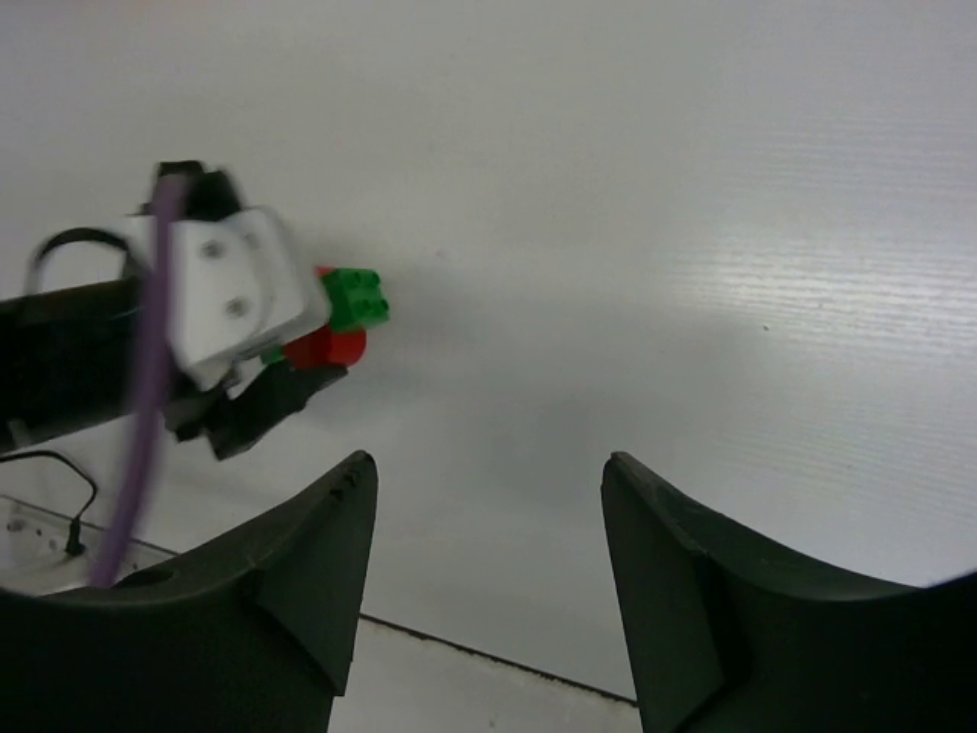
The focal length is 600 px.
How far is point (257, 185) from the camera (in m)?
0.433
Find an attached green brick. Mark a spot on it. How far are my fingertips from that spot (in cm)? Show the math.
Where the fingertips would meet: at (488, 465), depth ≈ 14.9 cm
Attached green brick: at (361, 306), depth ≈ 32.9 cm
Forward = object depth - fingertip depth = 32.9 - 14.9 = 18.0 cm
Right of the fingertips ≈ -7.2 cm
Down from the fingertips ≈ -5.9 cm
Total distance = sqrt(forward^2 + right^2 + down^2) = sqrt(18.0^2 + (-7.2)^2 + (-5.9)^2) = 20.3 cm
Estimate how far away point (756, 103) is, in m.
0.317
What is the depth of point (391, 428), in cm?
41.3
